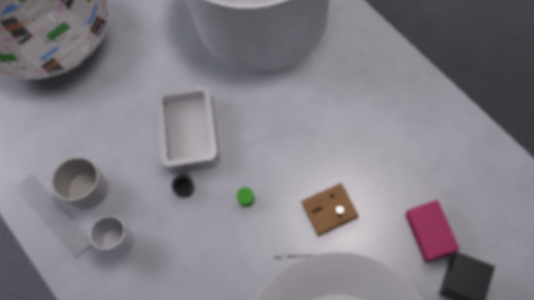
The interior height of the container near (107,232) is 4.1 cm.
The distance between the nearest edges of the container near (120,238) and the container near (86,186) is 4.0 cm.
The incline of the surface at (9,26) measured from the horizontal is 42 degrees.
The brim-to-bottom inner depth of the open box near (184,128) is 2.3 cm.
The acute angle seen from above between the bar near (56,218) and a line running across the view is 47 degrees.
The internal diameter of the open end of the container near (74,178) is 6.0 cm.
